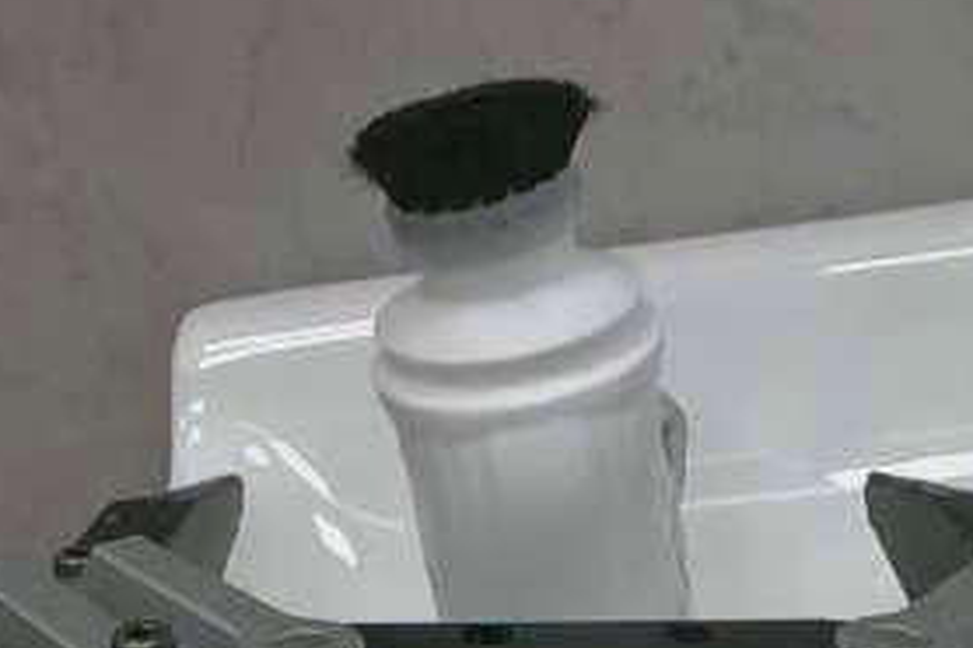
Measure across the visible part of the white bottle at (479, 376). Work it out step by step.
Real size ≈ 3.7 cm
Endpoints: (382, 402), (659, 328)
Apparent size = √((659 − 382)² + (402 − 328)²) = 287 px
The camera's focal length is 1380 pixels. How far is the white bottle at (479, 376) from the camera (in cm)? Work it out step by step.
Depth = focal length × real size ÷ apparent size = 1380 × 3.7 ÷ 287 = 17.8 cm
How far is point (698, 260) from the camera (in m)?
0.333
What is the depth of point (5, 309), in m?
0.350
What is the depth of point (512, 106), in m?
0.174
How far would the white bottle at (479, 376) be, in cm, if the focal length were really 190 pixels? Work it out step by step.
Depth = focal length × real size ÷ apparent size = 190 × 3.7 ÷ 287 = 2.4 cm
